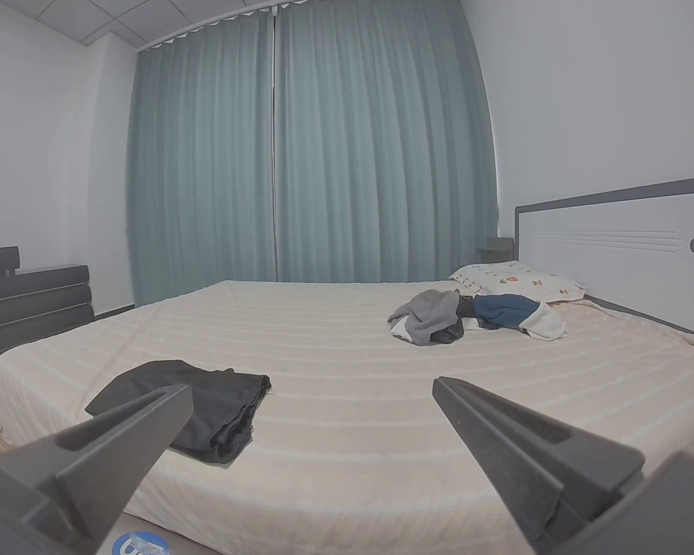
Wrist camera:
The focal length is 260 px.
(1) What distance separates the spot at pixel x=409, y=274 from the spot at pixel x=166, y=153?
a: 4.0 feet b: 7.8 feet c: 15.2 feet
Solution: b
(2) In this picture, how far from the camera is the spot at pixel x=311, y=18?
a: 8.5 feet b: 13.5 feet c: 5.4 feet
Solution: c
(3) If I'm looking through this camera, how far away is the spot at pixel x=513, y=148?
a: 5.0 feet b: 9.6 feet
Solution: a
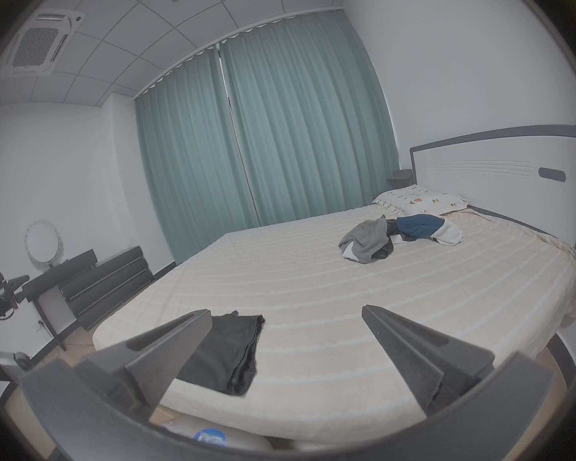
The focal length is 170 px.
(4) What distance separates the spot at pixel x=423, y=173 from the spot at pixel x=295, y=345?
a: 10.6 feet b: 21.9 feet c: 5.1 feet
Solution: c
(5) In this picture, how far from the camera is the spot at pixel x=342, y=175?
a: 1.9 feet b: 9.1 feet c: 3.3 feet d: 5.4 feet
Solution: d
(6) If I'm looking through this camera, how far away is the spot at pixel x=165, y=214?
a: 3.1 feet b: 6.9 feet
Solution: b
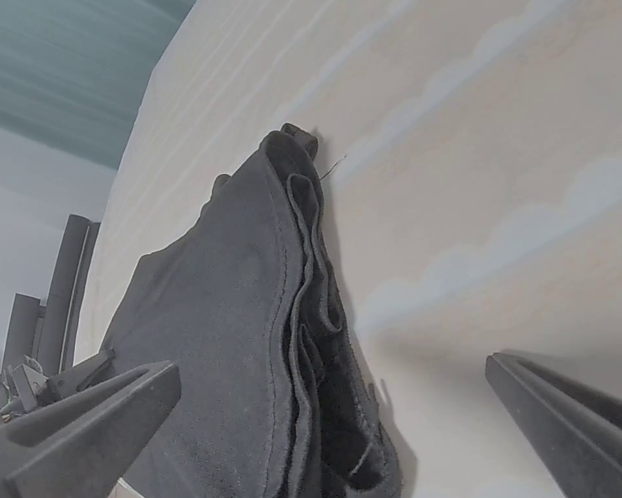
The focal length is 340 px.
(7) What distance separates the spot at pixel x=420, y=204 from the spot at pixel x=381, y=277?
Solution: 0.1 feet.
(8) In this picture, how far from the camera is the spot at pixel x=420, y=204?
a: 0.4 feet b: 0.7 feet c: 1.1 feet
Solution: a
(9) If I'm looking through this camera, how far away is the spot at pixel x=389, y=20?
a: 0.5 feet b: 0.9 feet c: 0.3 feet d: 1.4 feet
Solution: a
